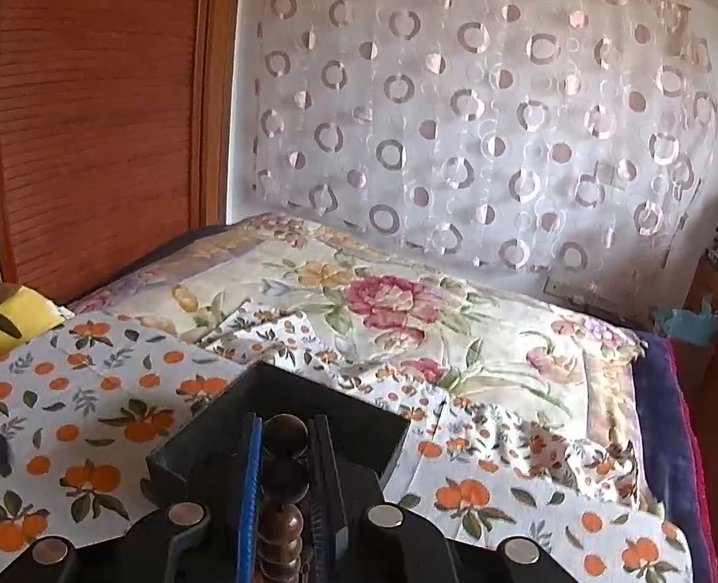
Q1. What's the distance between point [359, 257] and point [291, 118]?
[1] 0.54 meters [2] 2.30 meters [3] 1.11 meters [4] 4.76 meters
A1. 3

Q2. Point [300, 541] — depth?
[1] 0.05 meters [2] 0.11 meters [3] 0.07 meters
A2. 2

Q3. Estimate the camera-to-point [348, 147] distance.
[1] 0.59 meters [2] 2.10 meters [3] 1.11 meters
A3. 2

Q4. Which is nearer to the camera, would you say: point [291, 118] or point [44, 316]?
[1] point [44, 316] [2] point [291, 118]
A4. 1

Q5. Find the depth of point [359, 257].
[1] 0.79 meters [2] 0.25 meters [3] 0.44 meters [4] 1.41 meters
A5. 4

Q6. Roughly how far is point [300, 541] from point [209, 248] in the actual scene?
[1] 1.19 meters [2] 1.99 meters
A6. 1

